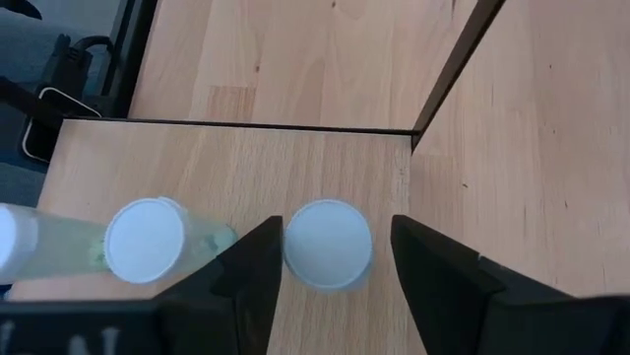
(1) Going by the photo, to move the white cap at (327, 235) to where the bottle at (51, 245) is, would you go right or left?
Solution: left
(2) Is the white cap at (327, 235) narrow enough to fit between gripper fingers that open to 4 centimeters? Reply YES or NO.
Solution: YES
